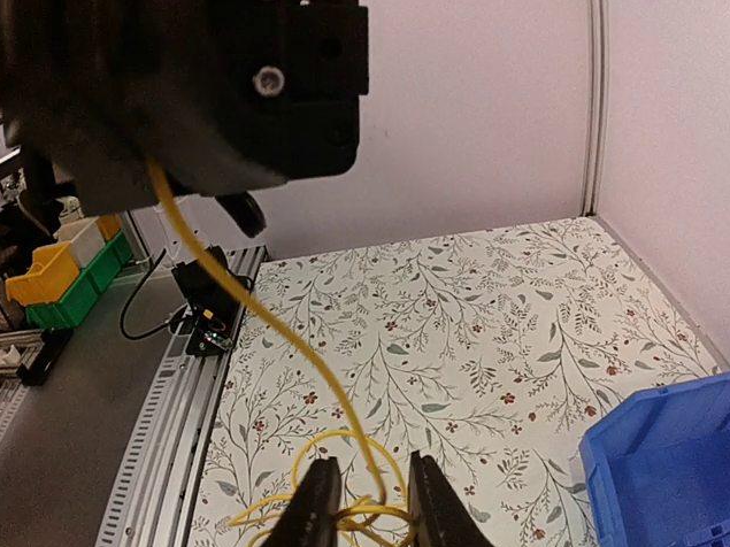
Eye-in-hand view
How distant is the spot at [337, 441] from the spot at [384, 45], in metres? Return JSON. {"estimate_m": 0.625}
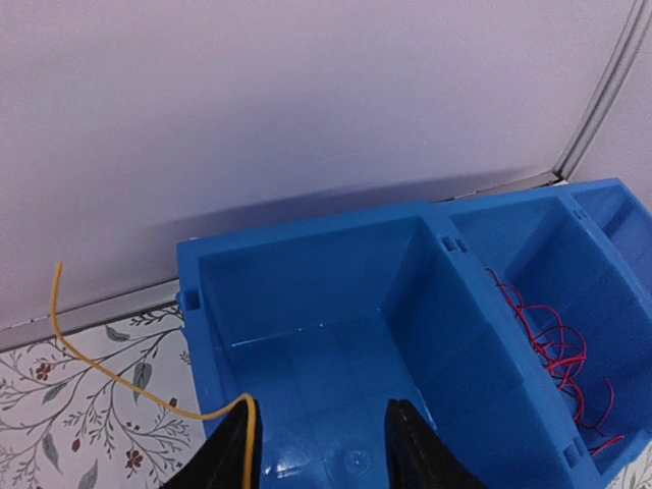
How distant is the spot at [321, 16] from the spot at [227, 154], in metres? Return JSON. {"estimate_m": 0.115}
